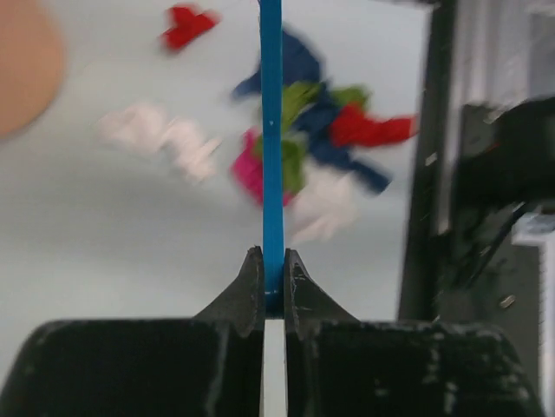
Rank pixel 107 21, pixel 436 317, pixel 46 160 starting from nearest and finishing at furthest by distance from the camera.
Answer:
pixel 436 317, pixel 46 160, pixel 107 21

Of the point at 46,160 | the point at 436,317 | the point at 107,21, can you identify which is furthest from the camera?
the point at 107,21

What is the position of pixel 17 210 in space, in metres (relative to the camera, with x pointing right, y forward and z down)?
(-0.300, 0.384, -0.002)

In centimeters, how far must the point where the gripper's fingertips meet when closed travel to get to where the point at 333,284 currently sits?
24.2

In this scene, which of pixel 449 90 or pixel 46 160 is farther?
pixel 449 90

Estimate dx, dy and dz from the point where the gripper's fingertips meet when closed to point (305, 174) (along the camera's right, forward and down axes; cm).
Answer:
(3.2, 24.3, -6.1)

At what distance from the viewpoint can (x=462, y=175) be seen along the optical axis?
395mm

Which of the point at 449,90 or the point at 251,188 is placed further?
the point at 449,90

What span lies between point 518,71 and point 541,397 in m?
0.38

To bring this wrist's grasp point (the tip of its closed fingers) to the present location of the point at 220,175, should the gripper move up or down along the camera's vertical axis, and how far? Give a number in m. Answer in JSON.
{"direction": "up", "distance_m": 0.060}

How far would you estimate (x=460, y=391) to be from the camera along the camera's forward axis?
0.03 meters

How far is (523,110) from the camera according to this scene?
0.28m

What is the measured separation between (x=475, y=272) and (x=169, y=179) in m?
0.36

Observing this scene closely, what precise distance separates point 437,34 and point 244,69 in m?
0.27

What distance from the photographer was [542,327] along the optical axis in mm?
368

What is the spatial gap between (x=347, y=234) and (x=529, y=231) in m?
0.21

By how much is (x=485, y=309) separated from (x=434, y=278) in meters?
0.06

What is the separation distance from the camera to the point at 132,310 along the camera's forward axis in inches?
14.39

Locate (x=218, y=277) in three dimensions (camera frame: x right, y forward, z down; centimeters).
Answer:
(-6.8, 37.3, 7.2)

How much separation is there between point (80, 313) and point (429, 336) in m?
0.41

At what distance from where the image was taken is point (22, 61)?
14.25 inches

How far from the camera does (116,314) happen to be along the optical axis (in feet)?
1.20

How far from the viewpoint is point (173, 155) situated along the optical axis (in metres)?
0.40

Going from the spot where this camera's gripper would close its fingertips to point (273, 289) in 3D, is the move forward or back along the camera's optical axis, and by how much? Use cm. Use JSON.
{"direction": "back", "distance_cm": 4.9}

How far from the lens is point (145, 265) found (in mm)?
374

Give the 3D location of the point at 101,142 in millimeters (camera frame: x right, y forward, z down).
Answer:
(-212, 399, -83)
